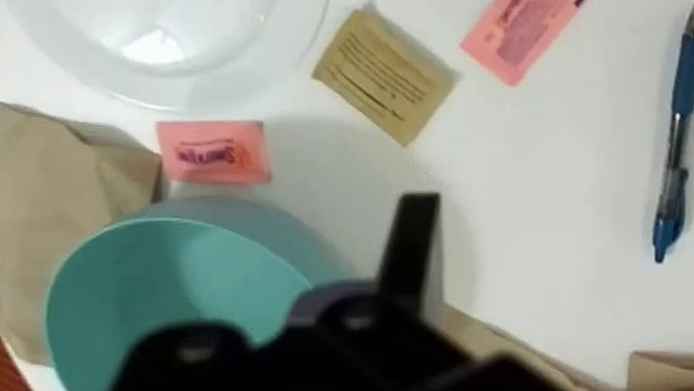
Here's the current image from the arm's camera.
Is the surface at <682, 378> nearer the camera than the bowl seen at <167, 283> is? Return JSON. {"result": true}
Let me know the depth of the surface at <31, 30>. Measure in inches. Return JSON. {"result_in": 19.9}
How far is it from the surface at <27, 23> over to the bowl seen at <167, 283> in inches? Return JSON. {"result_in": 6.5}
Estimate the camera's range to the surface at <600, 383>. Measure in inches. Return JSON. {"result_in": 20.0}
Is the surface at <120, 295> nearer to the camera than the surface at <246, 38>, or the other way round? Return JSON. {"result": "surface at <246, 38>"}
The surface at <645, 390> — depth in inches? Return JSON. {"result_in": 19.5}
